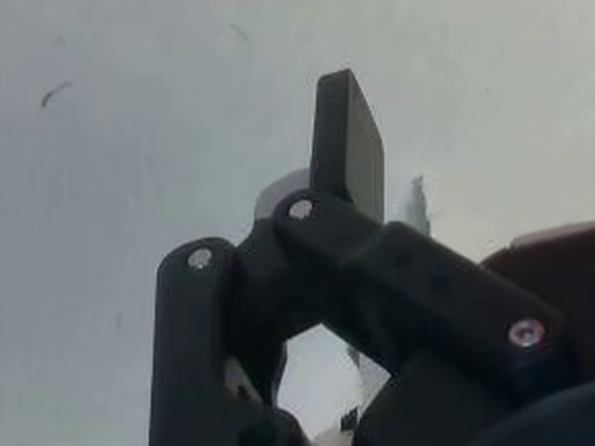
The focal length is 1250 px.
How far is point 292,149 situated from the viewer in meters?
0.536

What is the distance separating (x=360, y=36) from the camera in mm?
500

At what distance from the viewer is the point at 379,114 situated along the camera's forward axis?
1.723 ft

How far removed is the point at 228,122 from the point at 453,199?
0.352 ft

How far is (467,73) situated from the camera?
0.513m

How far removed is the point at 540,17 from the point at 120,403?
0.942 feet

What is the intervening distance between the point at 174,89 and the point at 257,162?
50mm

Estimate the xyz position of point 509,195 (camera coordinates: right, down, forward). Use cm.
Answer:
(9.5, -1.2, 55.6)

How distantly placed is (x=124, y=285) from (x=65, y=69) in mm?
119

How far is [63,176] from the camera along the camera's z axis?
0.541m

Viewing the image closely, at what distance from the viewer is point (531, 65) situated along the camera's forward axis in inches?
20.14

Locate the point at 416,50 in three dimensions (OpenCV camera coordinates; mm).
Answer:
(48, -70, 505)

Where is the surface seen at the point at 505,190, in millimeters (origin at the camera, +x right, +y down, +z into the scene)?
(92, -14, 555)

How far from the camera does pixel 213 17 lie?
0.492m

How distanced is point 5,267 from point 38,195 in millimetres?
45

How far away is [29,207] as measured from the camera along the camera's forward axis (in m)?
0.551

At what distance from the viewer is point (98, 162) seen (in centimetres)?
53.7

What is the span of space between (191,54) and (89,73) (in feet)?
0.133
